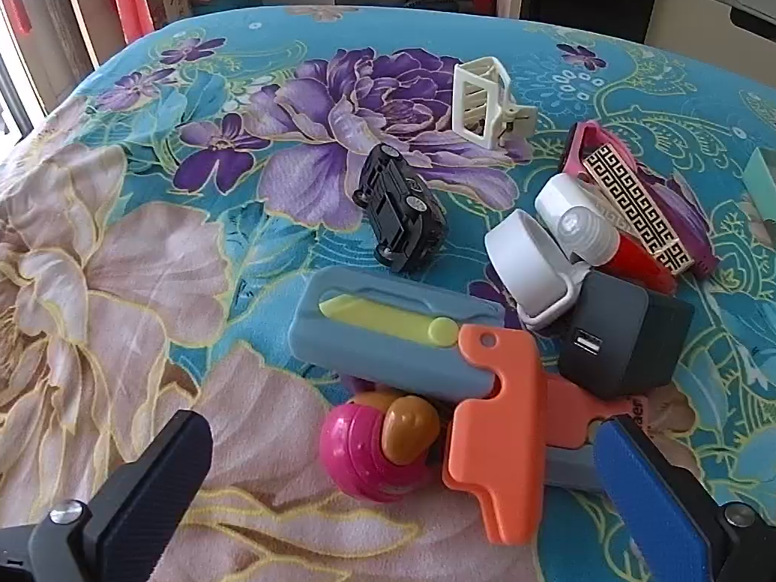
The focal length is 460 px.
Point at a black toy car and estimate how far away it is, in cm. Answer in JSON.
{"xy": [405, 216], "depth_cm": 20.0}
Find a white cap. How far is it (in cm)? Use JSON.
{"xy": [585, 233], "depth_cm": 17.3}
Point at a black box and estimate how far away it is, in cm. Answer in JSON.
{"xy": [622, 345], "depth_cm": 14.3}
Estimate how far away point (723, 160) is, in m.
0.282
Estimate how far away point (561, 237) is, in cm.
17.9
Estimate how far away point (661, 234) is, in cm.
20.8
